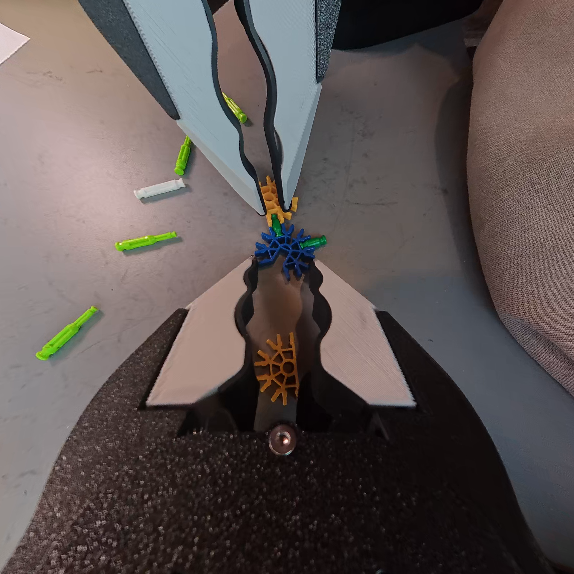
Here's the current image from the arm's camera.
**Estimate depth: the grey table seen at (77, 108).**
0.188 m

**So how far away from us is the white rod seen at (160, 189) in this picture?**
0.165 m

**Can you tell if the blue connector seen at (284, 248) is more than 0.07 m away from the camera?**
yep

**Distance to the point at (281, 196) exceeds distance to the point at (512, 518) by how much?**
0.100 m

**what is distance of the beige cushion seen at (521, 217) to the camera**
0.125 m

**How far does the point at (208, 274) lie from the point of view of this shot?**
0.154 m

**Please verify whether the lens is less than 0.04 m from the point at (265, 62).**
nope

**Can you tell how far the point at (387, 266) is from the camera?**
0.156 m

